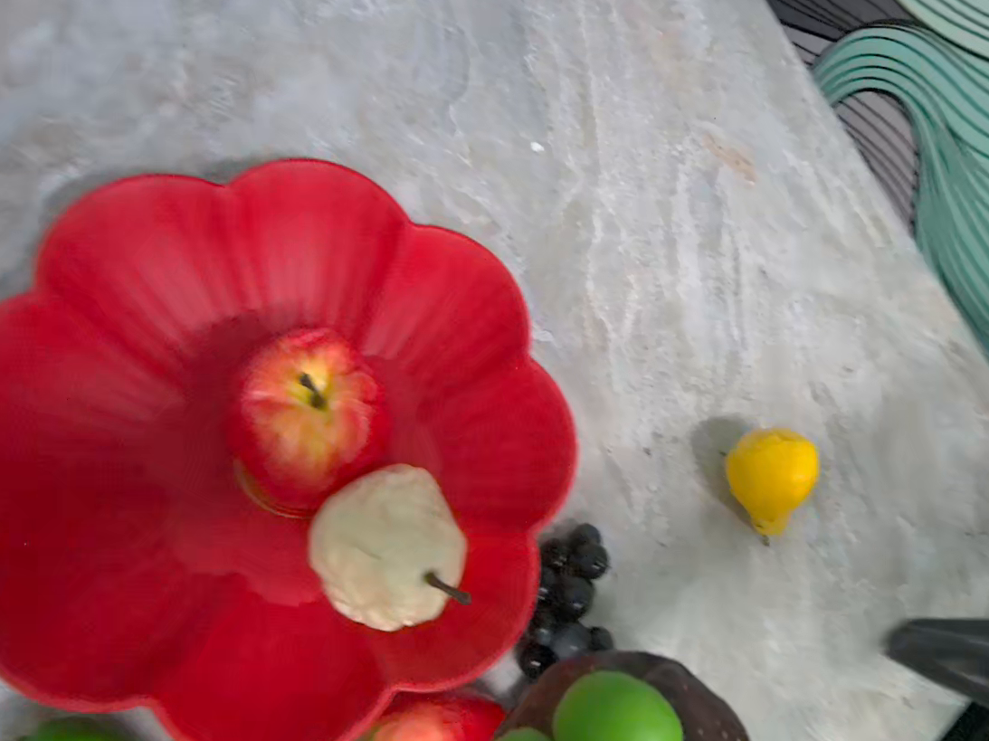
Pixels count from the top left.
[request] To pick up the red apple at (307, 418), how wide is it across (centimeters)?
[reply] ~6 centimeters
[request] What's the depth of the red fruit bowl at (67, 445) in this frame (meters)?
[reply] ~0.26 meters
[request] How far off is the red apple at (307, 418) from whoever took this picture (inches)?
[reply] ~10 inches
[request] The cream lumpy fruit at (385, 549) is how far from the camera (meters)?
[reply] ~0.24 meters
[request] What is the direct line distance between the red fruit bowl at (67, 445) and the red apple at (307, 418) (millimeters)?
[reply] ~107 millimeters
